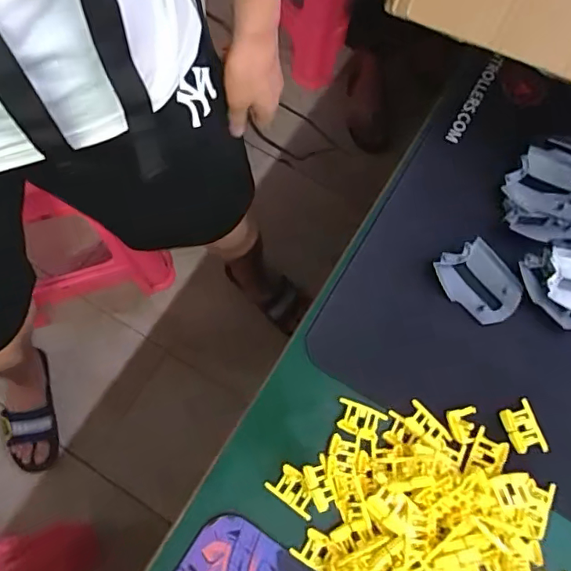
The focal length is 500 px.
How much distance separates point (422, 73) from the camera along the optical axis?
1291 millimetres

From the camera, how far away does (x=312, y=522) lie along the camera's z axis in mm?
416

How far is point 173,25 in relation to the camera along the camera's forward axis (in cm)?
40.3

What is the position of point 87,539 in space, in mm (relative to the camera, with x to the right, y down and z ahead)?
(-411, 525, 1028)

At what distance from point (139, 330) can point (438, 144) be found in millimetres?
885

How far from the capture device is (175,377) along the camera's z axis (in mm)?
1133

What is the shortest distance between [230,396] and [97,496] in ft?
1.20

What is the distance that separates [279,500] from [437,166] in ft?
1.23

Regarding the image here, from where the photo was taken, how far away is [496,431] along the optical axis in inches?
17.66

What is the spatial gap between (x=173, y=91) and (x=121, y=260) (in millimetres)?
701

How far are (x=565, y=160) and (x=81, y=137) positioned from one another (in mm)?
484

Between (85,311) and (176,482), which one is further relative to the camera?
(85,311)

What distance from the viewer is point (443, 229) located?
20.18 inches

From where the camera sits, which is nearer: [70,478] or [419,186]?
[419,186]

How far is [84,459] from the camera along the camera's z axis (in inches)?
44.23

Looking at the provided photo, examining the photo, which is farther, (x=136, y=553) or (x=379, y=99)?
(x=379, y=99)

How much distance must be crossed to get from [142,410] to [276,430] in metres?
0.71

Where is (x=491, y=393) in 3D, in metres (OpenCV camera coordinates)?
(0.185, 0.097, 0.460)

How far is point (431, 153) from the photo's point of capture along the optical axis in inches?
21.83

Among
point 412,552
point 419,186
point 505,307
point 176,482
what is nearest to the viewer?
point 412,552

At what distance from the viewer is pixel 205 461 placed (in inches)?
39.94

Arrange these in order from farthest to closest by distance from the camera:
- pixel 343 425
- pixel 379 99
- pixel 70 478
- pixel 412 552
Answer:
pixel 379 99, pixel 70 478, pixel 343 425, pixel 412 552

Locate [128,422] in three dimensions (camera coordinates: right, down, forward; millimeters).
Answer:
(-335, 292, 1057)
